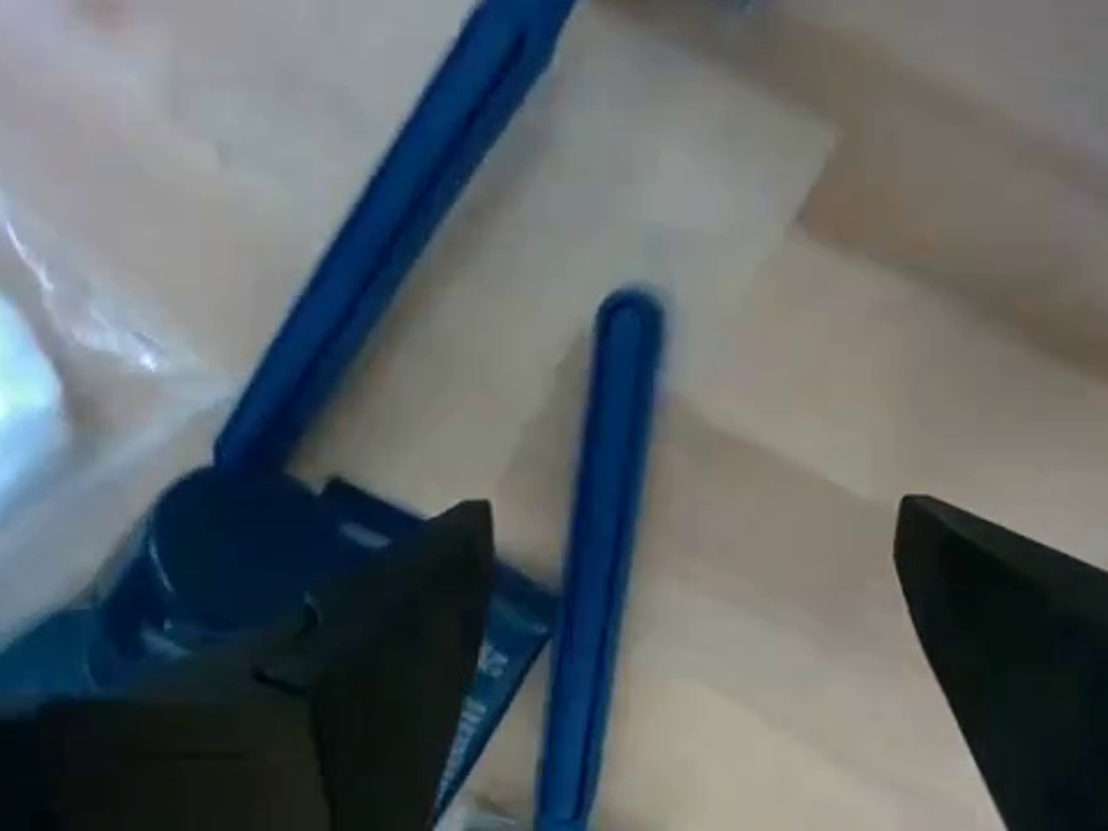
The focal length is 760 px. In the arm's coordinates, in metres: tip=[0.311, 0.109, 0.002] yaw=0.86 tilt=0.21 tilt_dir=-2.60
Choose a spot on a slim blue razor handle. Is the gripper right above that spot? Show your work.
Slim blue razor handle: at (596, 555)
Where the gripper would land: (722, 506)
Offset right in the image ~ -0.017 m
Offset up in the image ~ -0.004 m
Image right, in the arm's axes = (cos(yaw), sin(yaw)) = (cos(0.86), sin(0.86)) = (0.652, 0.758)
Image up, in the arm's axes = (-sin(yaw), cos(yaw)) = (-0.758, 0.652)
Move = offset right * image right + offset up * image up = -0.017 * (0.652, 0.758) + (-0.004) * (-0.758, 0.652) = (-0.008, -0.015) m
Target = tip + move = (0.311, 0.109) + (-0.008, -0.015) = (0.303, 0.094) m
Distance to move = sqrt((-0.008)**2 + (-0.015)**2) = 0.017 m
Lined up (within 0.02 m)? 0.017 < 0.02, so yes
